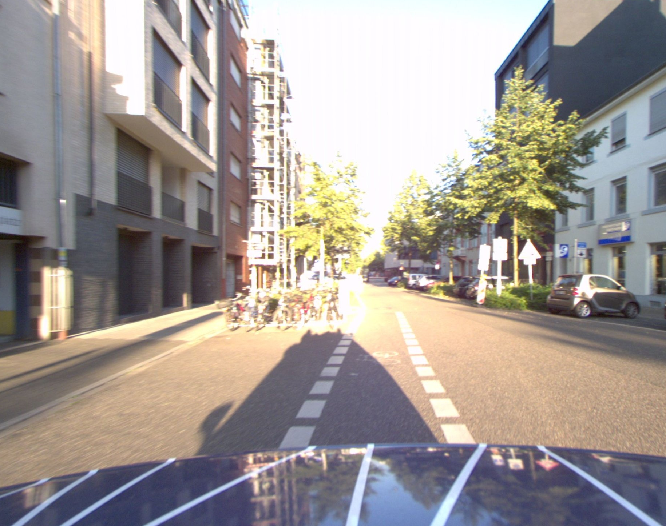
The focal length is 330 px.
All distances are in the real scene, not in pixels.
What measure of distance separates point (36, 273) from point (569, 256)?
2283 centimetres

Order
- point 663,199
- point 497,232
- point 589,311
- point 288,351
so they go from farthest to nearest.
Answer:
point 497,232 → point 663,199 → point 589,311 → point 288,351

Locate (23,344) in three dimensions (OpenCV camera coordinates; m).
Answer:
(-6.49, 1.76, 7.82)

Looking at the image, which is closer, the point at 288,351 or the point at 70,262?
the point at 288,351

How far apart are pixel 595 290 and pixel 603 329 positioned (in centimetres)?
227

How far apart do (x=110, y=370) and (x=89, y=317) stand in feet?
12.0

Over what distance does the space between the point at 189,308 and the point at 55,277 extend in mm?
6614

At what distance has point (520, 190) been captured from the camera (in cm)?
1470

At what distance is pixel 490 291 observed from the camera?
16.2 metres

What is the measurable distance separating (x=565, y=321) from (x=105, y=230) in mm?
14182

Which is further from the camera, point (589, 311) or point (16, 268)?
point (589, 311)

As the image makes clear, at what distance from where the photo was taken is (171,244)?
46.3 feet

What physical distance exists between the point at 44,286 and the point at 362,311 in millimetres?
10315

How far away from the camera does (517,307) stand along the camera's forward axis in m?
13.2

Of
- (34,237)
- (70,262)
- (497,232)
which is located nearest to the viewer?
(34,237)

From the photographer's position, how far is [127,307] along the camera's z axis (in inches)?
458

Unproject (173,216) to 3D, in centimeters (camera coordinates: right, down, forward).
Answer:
(-610, -176, 1392)

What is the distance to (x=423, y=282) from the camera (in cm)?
3090

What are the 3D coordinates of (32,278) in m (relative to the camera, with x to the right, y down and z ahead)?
(-6.29, 0.37, 7.87)

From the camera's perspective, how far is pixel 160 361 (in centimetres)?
690

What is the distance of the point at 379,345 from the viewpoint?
740 cm

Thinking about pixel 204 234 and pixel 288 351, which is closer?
pixel 288 351

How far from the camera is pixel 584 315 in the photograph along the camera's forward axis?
1019cm
